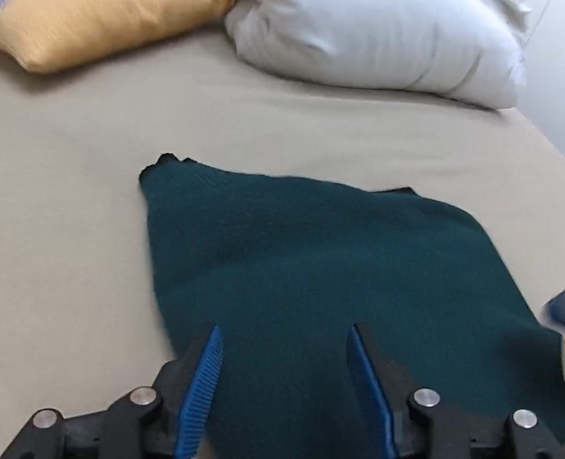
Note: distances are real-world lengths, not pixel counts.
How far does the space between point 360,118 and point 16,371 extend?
16.47 inches

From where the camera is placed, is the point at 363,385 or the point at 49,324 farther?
the point at 49,324

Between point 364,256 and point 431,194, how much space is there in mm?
169

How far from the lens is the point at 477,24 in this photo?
421mm

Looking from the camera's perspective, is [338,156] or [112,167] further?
[338,156]

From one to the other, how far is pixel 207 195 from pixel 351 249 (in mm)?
100

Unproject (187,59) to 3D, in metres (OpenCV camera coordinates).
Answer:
(-0.125, -0.226, 0.409)

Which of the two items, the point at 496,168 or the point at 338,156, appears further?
the point at 496,168

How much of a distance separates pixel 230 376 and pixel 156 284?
0.069m

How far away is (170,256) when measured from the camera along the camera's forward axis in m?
0.197

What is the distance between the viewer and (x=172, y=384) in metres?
0.079

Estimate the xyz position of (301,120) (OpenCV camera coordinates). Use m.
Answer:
(0.021, -0.119, 0.362)

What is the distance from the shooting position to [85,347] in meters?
0.152

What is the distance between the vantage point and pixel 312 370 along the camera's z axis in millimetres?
159

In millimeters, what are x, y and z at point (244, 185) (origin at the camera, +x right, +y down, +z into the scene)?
(-26, -30, 234)

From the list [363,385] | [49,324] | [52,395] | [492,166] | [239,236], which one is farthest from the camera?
[492,166]

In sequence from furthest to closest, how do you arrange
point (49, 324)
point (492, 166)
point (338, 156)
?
point (492, 166) → point (338, 156) → point (49, 324)

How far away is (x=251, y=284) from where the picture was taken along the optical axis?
186 mm

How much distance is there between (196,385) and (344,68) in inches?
16.77

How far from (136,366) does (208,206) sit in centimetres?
10.8

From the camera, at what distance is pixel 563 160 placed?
2.294ft

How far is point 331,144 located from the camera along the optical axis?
13.54 inches

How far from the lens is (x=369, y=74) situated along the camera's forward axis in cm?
43.2
